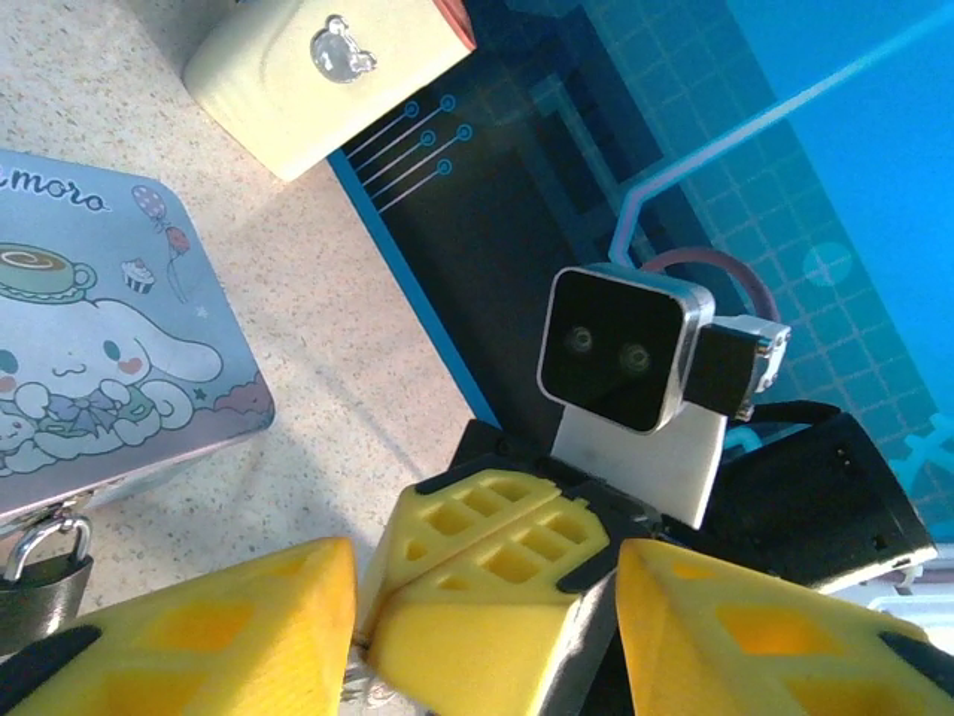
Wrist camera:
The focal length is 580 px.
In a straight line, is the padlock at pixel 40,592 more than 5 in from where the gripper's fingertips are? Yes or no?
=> Yes
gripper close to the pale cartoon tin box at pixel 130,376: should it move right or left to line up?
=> Left
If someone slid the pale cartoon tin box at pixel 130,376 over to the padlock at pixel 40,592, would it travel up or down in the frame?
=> Down
